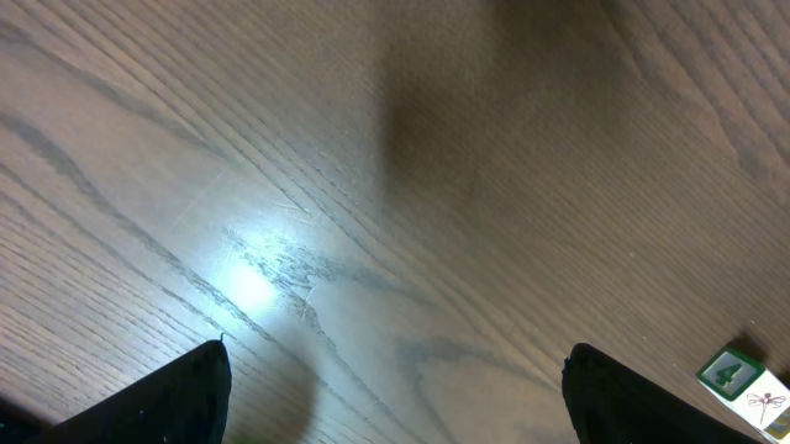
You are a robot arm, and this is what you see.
Prompt: Depth of the dragonfly block located at (742, 382) from the viewer?
A. 24.2 centimeters
B. 13.1 centimeters
C. 7.1 centimeters
Response: A

Prompt: Before grasping the dragonfly block located at (742, 382), what lateral and vertical alignment move is needed?
A. 21.0 centimeters to the right, 12.2 centimeters down
B. 21.0 centimeters to the left, 12.2 centimeters down
C. 21.0 centimeters to the right, 12.2 centimeters up
D. 21.0 centimeters to the left, 12.2 centimeters up
Response: A

